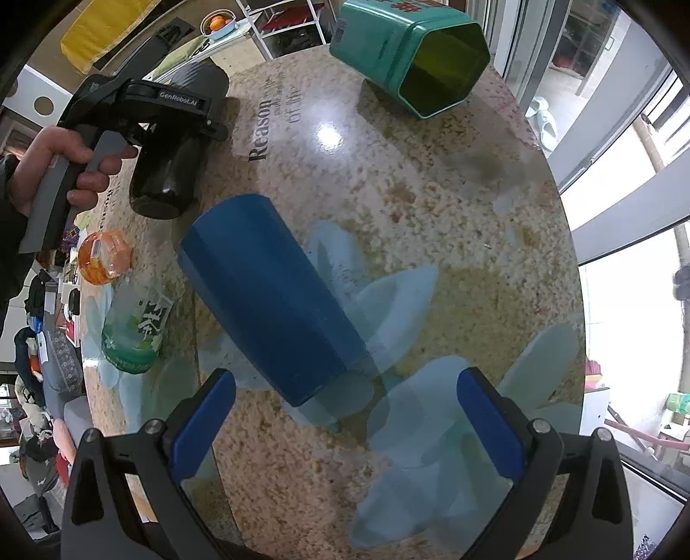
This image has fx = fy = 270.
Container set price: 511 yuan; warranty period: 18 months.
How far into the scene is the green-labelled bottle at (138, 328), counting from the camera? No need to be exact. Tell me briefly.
Estimated at 17 centimeters.
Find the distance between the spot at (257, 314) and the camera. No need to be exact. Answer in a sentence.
It's roughly 13 centimeters from the lens.
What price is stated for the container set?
511 yuan
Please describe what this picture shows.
The picture shows a wrist-style view of a gripper over a speckled table with a floral pattern, on which several containers are placed, while a hand at the left holds another gripping device near a dark cylindrical object.
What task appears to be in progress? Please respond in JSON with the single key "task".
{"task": "manipulating objects on a tabletop with hand-held grippers"}
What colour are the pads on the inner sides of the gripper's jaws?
The pads on the gripper's jaws are blue.
